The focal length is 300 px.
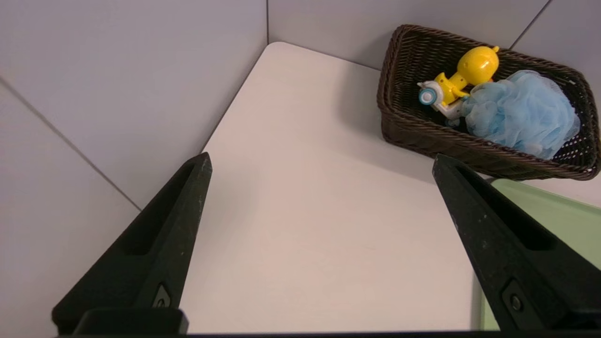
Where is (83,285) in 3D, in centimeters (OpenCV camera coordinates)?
(-4.7, 2.5, 6.5)

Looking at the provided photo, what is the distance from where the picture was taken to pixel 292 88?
0.543m

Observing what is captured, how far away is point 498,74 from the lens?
1.598ft

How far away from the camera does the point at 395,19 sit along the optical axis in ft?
1.606

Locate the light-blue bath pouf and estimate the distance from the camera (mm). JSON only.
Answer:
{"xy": [519, 112], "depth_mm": 391}

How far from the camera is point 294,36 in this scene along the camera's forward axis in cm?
58.2

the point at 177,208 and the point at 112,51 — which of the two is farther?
the point at 112,51

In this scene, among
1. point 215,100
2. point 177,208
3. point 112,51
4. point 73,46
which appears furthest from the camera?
point 215,100

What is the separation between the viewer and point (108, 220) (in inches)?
12.76

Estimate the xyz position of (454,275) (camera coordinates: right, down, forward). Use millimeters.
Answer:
(204, 138, 396)

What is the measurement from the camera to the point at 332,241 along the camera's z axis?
0.410 m

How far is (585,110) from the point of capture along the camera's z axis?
427 mm

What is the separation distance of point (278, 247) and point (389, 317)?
0.527 ft

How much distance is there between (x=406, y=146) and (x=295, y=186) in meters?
0.190

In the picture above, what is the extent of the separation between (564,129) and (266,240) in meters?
0.419

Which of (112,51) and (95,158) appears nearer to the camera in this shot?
(112,51)

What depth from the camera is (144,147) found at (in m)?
0.344

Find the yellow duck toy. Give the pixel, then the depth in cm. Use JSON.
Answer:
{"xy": [469, 70], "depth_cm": 45.1}
